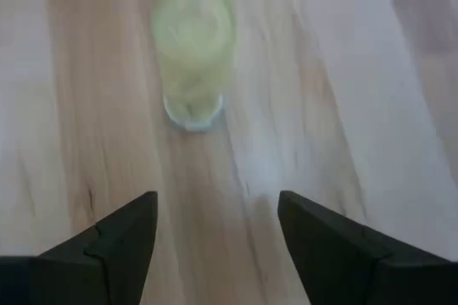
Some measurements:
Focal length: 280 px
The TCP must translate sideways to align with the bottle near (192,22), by 1.0 centimeters left.
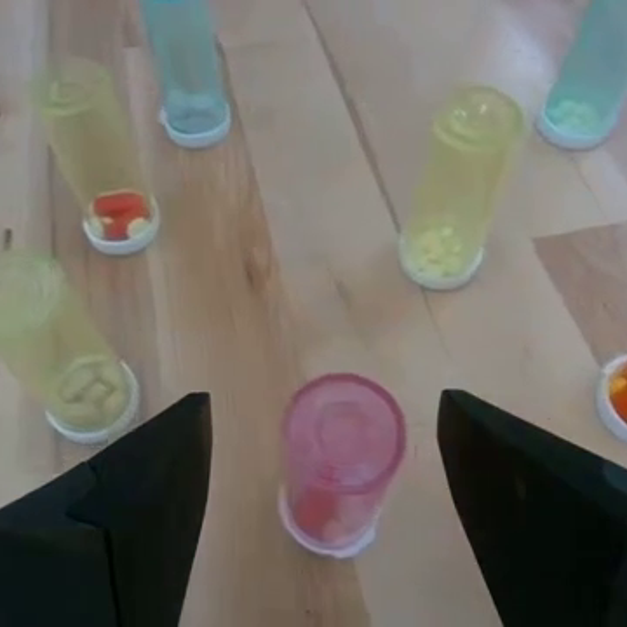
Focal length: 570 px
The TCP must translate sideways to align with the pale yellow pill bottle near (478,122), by 4.0 centimeters right.
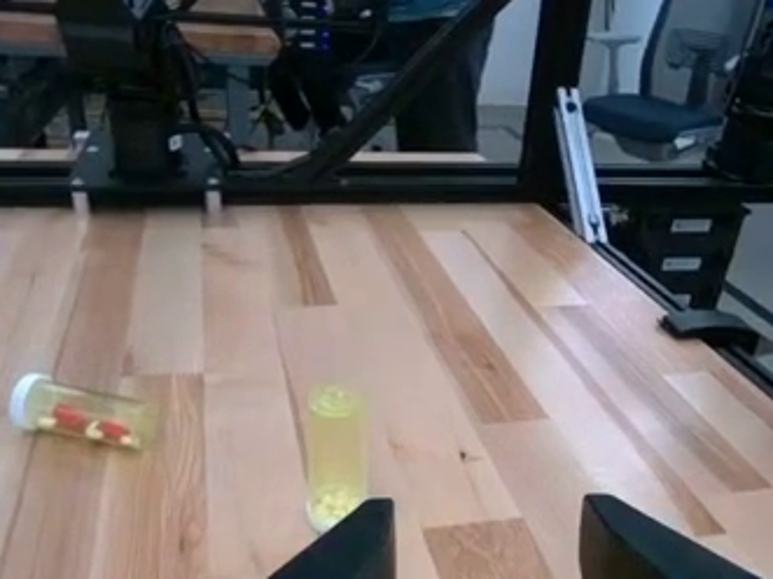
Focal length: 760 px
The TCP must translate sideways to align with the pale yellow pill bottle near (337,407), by 4.5 centimeters left.
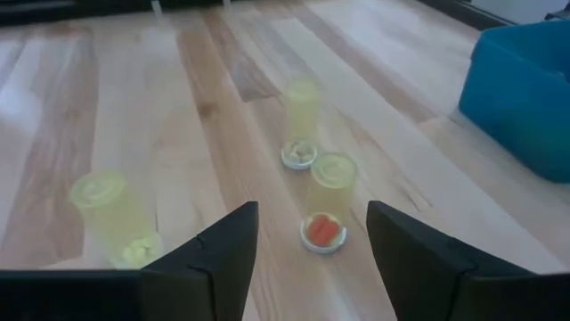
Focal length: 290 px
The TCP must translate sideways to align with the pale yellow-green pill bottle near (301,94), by 0.1 centimeters left.
